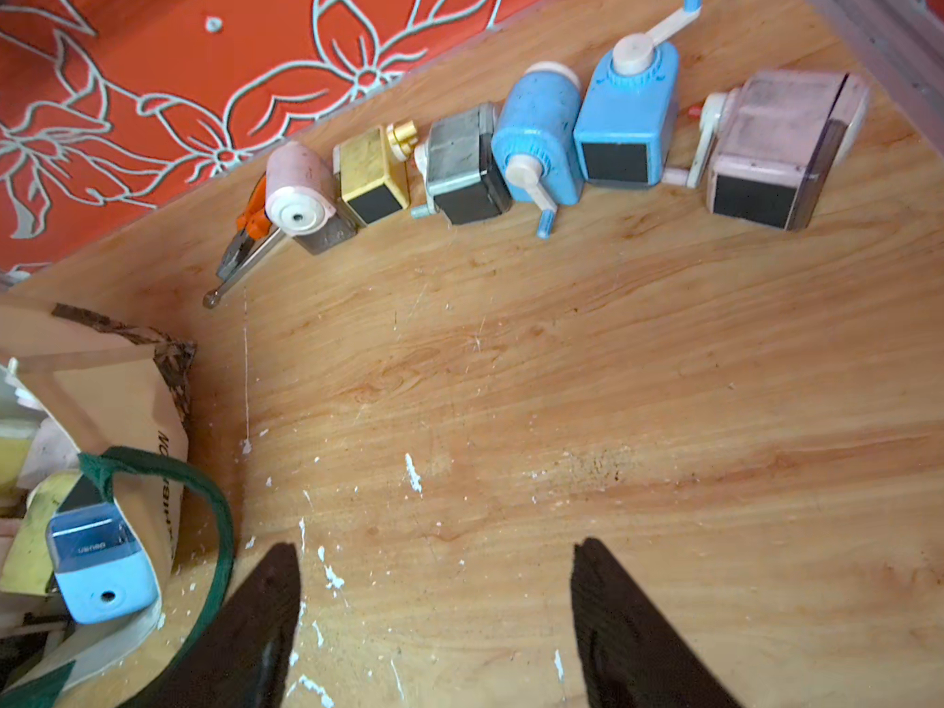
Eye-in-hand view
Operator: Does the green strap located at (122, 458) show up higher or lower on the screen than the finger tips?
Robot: Higher.
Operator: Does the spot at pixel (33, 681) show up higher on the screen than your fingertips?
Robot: Nope.
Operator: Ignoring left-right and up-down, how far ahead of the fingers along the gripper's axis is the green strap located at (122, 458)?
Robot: 0.162 m.
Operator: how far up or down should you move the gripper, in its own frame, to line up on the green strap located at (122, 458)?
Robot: Down: 0.130 m.
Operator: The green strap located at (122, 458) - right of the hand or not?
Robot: Nope.
